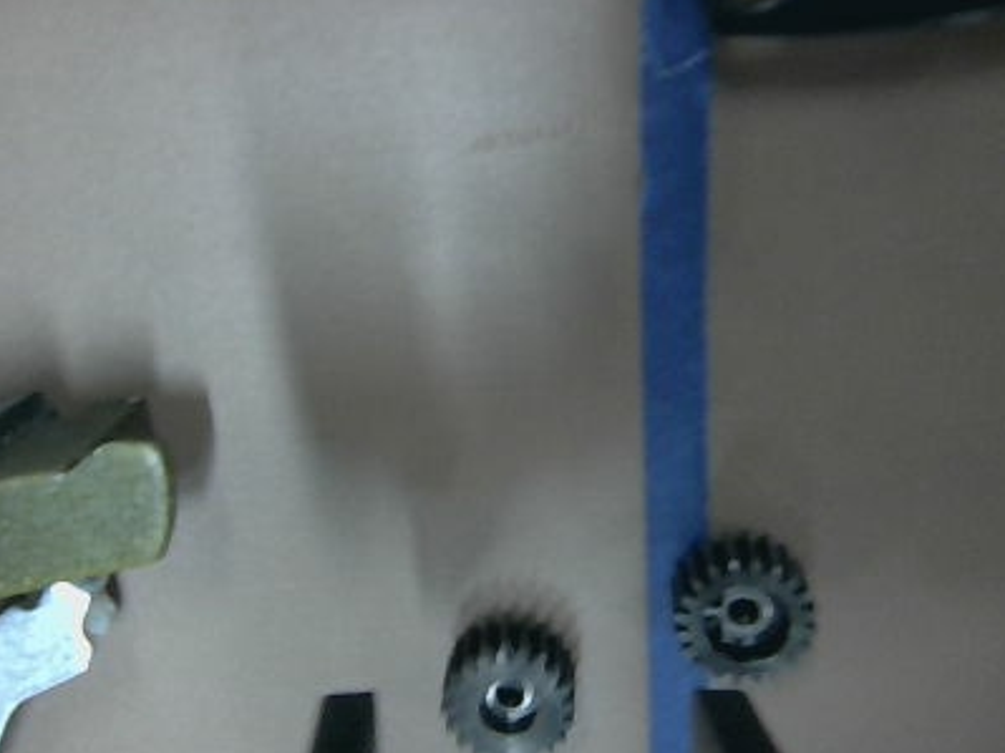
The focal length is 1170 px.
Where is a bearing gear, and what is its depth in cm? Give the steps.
Position in the image: (741, 593)
Edge pixels: (719, 540), (765, 677)
Size in pixels = √((765 - 719)² + (677 - 540)²) = 145 px
True size ≈ 2.2 cm
Depth = focal length · true size / size in pixels = 1170 · 2.2 / 145 = 17.8 cm
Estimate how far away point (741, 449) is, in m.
0.18
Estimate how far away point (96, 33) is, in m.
0.17
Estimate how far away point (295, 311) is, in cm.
18.4
